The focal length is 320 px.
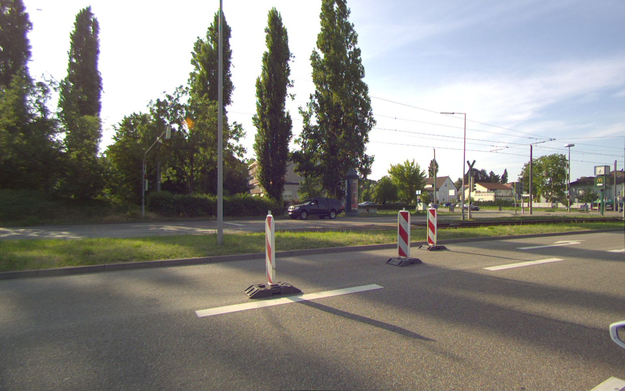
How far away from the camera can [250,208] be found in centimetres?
2991

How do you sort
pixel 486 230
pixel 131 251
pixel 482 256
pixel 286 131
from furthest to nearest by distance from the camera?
pixel 286 131 → pixel 486 230 → pixel 482 256 → pixel 131 251

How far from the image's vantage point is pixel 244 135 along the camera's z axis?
30138 millimetres

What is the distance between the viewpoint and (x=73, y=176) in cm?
2299

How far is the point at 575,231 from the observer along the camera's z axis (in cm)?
1460

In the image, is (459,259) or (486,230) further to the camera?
(486,230)

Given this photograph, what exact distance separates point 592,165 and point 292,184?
4759 centimetres

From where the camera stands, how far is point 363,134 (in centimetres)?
4283

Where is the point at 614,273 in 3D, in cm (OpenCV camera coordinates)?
(600, 146, 643)

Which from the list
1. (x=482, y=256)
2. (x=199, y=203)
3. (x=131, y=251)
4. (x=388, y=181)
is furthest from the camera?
(x=388, y=181)

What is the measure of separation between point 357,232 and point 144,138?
66.9 feet

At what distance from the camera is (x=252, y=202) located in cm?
3012

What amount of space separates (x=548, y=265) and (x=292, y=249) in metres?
5.87

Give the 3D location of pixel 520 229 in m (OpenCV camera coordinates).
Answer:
(8.75, 1.28, 13.64)

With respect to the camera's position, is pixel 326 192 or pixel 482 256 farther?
pixel 326 192

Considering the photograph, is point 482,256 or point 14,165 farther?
point 14,165

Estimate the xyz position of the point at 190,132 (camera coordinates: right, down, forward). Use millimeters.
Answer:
(-10116, -5141, 26119)

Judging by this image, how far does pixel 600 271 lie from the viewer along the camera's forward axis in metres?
6.53

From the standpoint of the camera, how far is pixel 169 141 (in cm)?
2568

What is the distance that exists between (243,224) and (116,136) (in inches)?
1381

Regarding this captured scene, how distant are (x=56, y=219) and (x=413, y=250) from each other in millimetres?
22510

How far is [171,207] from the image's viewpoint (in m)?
25.9

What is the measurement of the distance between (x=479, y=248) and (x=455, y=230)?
3333 mm
